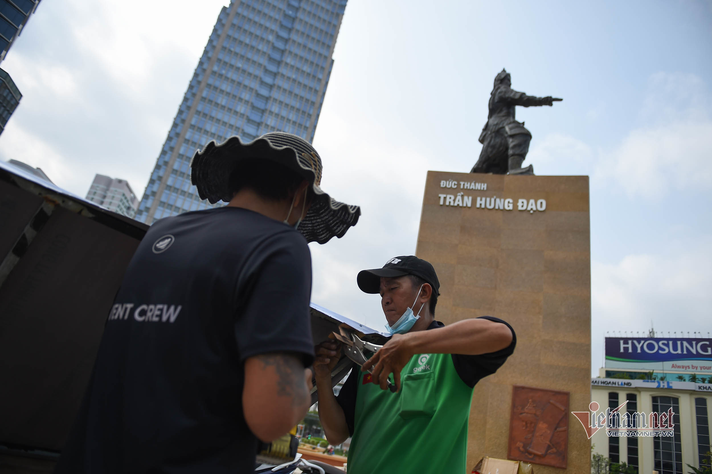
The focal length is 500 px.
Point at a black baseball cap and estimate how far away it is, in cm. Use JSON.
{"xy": [398, 270], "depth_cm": 162.3}
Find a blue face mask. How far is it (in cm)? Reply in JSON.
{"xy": [406, 319], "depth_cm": 161.7}
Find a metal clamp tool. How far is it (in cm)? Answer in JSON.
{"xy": [358, 349], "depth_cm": 139.9}
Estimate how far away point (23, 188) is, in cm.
109.1
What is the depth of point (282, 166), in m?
1.03
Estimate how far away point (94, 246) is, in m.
1.23
